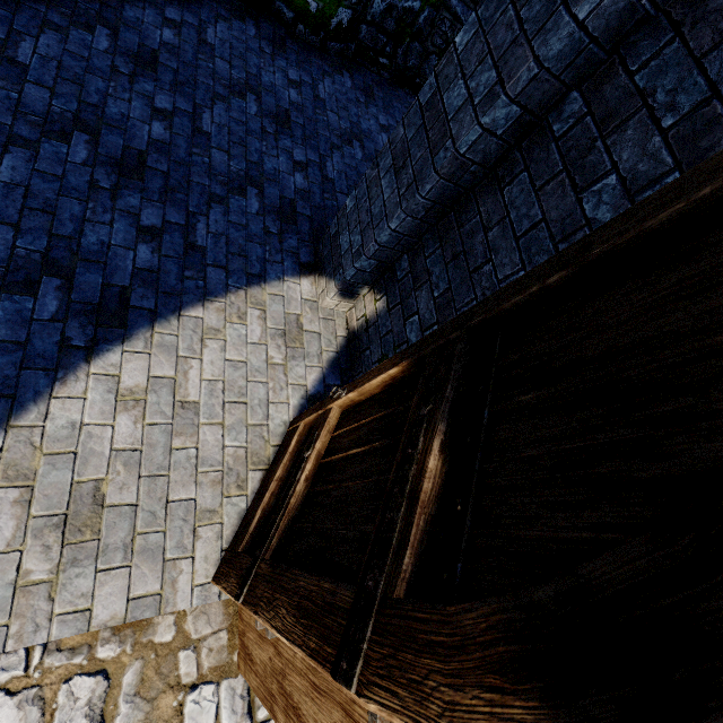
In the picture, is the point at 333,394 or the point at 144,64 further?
the point at 144,64

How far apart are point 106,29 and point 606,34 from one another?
15.4 ft

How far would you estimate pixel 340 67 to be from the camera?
18.7 feet

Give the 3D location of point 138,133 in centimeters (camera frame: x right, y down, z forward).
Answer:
(-216, -220, 350)

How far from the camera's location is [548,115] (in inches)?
80.5

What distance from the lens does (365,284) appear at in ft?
11.6

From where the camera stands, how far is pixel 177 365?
2.95 metres

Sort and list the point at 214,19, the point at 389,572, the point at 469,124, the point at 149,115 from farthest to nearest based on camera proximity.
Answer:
the point at 214,19 → the point at 149,115 → the point at 469,124 → the point at 389,572

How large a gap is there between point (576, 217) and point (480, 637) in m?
1.93

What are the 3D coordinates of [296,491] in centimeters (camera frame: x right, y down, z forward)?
(-38, 77, 213)

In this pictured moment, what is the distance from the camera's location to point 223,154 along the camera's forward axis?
3.93 metres

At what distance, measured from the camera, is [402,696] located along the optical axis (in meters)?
0.77

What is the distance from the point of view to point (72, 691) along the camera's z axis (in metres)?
2.07

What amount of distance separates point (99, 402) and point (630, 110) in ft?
11.7

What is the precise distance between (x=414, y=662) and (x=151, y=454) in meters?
2.48

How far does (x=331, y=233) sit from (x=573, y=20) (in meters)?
2.48

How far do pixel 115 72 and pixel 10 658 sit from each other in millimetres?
4828

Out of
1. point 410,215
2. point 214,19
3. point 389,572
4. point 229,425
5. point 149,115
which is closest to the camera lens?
point 389,572

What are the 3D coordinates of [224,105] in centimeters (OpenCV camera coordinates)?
(-159, -296, 419)

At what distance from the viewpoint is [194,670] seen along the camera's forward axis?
237 centimetres

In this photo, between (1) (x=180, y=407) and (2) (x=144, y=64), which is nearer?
(1) (x=180, y=407)

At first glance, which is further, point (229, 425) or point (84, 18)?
point (84, 18)

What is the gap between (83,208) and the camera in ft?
9.84
